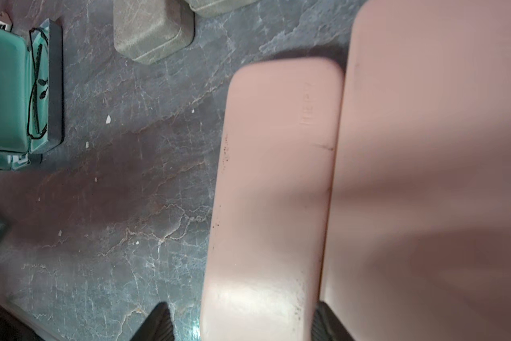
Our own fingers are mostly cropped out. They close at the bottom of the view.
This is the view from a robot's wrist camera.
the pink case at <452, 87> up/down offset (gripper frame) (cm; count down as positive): -7
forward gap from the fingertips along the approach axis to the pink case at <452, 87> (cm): 4
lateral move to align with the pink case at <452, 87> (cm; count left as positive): -8
